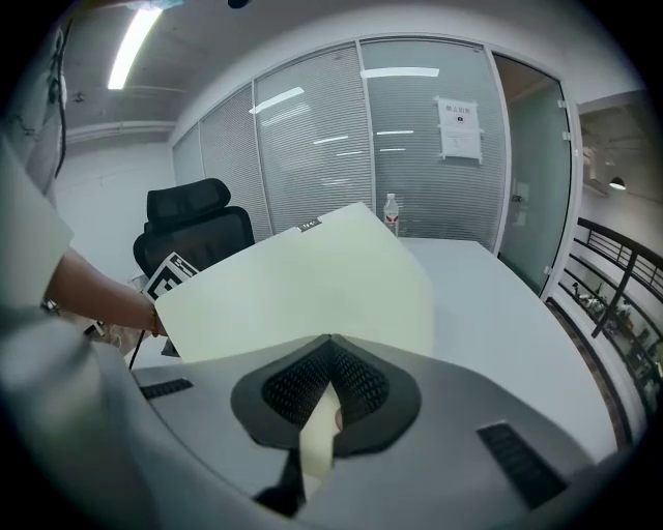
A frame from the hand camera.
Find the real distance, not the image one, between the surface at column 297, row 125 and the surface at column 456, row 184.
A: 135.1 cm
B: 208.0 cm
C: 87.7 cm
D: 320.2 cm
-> A
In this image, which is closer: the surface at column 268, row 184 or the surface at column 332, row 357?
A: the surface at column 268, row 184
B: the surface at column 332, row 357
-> B
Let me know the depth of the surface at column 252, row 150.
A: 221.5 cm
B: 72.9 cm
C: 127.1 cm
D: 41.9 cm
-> C
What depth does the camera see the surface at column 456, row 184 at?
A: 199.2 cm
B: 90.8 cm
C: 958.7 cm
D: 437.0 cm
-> B
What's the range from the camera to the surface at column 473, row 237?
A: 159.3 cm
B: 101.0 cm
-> B
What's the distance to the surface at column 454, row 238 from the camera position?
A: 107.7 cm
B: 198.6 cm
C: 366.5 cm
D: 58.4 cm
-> A
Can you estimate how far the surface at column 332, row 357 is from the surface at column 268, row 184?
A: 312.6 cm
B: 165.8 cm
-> B
